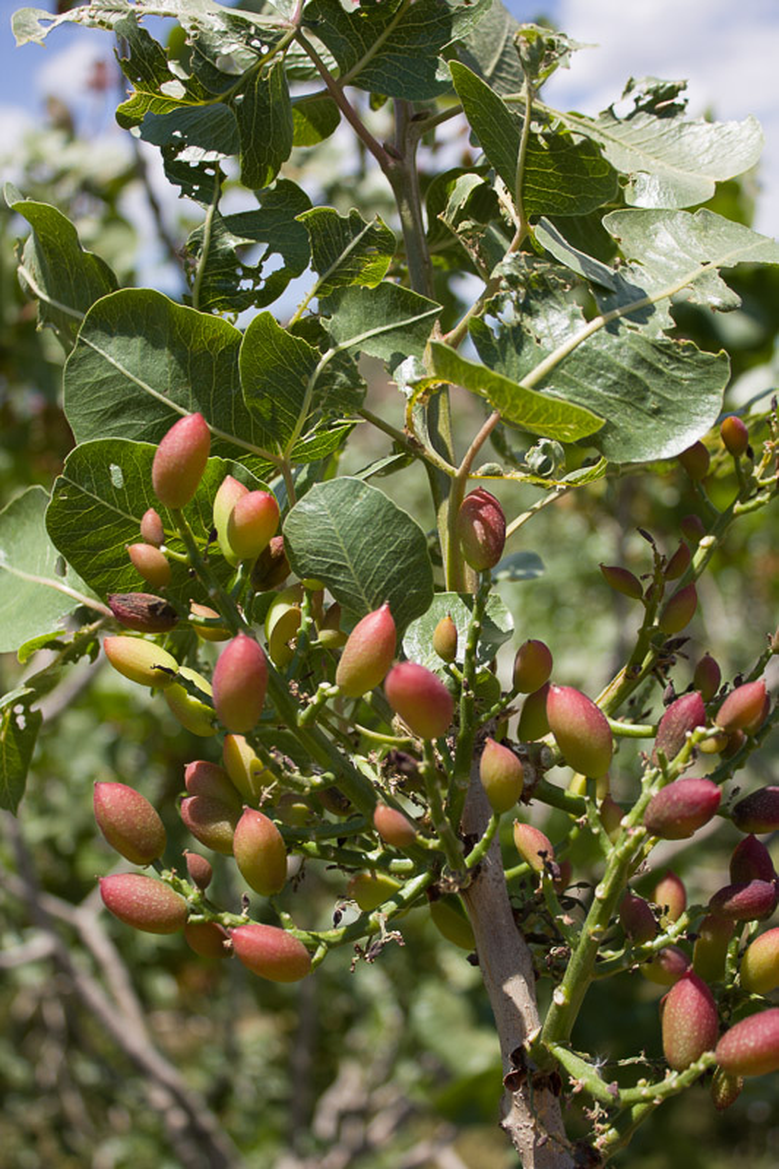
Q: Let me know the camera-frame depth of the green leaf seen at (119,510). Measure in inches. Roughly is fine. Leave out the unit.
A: 14
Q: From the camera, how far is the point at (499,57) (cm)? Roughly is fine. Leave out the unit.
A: 42
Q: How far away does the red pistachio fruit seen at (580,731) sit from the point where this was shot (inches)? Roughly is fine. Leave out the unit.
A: 14
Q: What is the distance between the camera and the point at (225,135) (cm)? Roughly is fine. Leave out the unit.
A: 38
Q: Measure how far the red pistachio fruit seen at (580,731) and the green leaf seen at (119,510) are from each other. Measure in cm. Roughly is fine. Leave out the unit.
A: 12
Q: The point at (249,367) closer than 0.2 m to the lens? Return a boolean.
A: false
